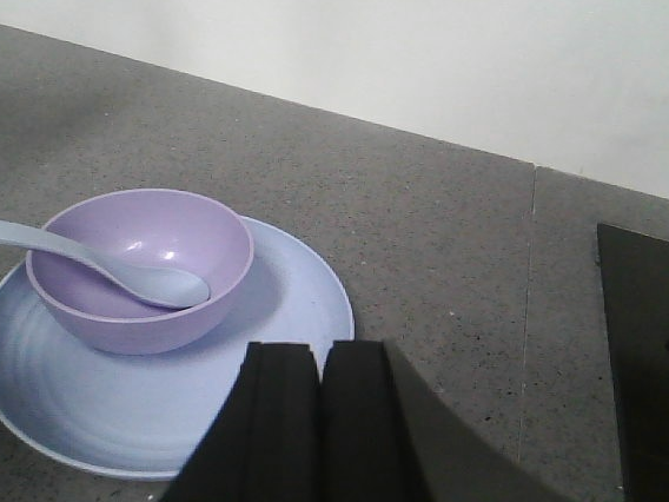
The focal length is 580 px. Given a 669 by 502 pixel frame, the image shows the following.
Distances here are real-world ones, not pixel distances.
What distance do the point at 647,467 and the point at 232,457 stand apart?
0.356m

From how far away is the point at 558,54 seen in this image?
0.602 meters

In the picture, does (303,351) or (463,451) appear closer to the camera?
(463,451)

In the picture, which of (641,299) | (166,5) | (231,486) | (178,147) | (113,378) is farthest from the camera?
(166,5)

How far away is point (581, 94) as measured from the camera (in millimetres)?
618

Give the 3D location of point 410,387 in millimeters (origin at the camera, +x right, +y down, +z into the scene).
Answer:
(12, 22, 97)

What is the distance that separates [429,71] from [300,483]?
0.630m

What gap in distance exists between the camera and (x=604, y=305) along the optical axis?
1.574ft

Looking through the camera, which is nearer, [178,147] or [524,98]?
[178,147]

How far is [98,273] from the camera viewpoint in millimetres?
384

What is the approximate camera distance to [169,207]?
1.359 feet

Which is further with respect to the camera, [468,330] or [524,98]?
[524,98]

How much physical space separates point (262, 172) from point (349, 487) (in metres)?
0.512

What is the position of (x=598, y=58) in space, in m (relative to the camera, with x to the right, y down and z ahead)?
(0.266, -0.195, 0.593)

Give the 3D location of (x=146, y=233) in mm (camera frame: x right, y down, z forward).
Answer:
(-134, -12, 416)

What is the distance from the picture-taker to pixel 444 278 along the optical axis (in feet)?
1.567

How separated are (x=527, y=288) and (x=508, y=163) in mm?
227

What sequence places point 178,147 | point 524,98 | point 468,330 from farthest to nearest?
point 524,98
point 178,147
point 468,330

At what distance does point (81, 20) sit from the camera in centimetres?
75.0

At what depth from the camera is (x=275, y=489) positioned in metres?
0.075

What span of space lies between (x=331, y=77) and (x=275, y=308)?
378 mm

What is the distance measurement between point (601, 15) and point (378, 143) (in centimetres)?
25.1

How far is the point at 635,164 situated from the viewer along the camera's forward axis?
0.641m
